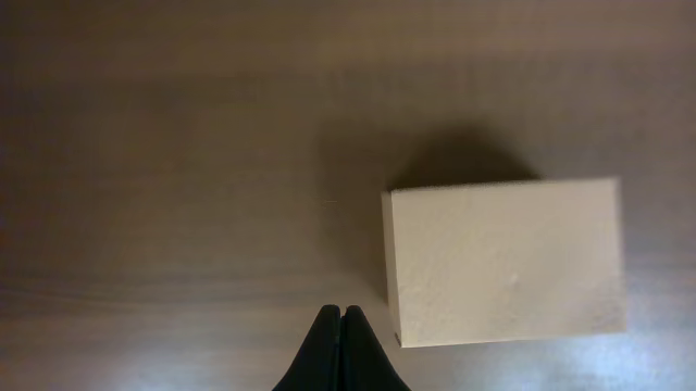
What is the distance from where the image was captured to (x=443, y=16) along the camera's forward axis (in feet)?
1.417

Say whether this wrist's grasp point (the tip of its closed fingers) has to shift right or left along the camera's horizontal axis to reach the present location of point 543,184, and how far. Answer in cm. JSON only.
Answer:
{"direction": "right", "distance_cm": 17.7}

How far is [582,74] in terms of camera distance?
1.399ft

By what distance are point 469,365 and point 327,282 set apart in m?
0.193

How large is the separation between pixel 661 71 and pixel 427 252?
15.14 inches

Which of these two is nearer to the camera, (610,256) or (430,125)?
(610,256)

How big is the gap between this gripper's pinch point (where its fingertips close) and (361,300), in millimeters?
335

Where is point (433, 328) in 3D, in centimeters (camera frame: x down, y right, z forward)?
(11.9, 7.5, 31.7)

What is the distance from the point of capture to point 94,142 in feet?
1.413

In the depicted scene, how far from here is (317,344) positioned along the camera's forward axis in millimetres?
70

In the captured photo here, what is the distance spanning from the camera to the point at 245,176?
42.6 cm

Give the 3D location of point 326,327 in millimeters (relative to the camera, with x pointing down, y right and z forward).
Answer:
(29, -5, 78)

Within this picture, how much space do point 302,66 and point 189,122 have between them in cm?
15.4

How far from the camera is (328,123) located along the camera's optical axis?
428 millimetres

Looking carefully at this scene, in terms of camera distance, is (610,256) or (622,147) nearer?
(610,256)

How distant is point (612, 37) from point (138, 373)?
0.704 meters

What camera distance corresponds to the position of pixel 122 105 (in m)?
0.432

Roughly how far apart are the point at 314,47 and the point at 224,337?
36.7cm

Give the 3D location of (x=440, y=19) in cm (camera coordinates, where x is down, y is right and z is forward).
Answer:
(-21.9, 11.2, 43.2)

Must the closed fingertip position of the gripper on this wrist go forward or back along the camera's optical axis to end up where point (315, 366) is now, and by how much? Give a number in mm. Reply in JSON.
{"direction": "back", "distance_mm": 33}

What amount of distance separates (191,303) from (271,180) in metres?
0.175

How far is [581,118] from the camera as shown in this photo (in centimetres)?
42.4

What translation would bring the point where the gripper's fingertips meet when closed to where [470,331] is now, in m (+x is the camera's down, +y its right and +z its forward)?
(0.088, 0.109, 0.221)

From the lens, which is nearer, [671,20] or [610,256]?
[610,256]

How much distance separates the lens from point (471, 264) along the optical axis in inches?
12.53
